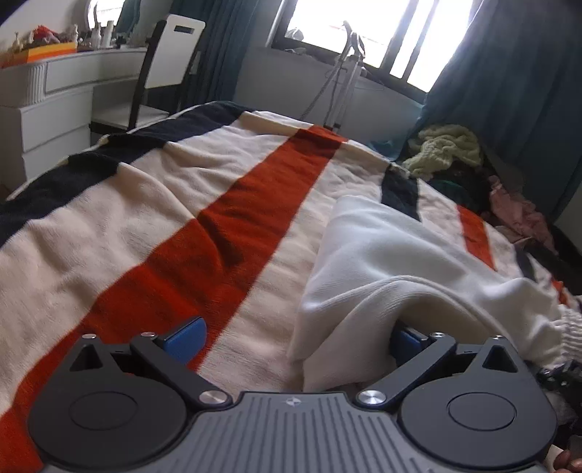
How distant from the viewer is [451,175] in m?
1.108

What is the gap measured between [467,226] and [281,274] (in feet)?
1.605

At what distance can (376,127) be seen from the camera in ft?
4.853

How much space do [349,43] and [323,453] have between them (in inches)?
58.66

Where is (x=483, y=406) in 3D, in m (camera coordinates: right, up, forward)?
(0.048, -0.039, 0.048)

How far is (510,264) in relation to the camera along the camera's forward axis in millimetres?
494

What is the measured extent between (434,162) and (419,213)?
82.4cm

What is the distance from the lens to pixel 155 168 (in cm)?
29.3

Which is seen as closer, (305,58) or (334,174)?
(334,174)

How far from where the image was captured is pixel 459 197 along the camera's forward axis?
1089mm

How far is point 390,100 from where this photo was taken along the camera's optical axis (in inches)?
54.53

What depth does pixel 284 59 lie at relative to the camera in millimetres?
1378

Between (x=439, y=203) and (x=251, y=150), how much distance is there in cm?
43.3

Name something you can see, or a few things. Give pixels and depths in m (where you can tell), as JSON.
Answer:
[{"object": "white dresser", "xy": [54, 98]}, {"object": "garment steamer stand", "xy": [346, 73], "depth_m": 1.313}, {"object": "chair", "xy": [170, 65], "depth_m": 0.934}, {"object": "striped bed blanket", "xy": [145, 218], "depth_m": 0.232}, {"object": "white garment", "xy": [400, 247]}]

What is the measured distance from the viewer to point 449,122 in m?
1.256

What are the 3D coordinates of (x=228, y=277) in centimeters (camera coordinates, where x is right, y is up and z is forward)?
(-5.8, -2.0, 23.1)

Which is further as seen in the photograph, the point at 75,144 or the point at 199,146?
the point at 75,144

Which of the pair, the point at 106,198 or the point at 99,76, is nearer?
the point at 106,198
